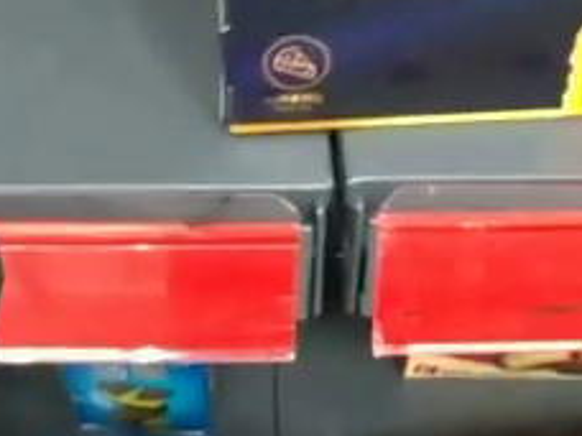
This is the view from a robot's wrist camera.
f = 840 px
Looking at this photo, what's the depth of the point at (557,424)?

About 612mm.

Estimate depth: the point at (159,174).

About 225mm.

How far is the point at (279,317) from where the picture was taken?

About 228mm.

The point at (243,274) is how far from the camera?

About 222mm.

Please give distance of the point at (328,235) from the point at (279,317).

About 26mm.

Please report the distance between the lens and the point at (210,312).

About 227mm.

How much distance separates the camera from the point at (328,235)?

About 231mm.

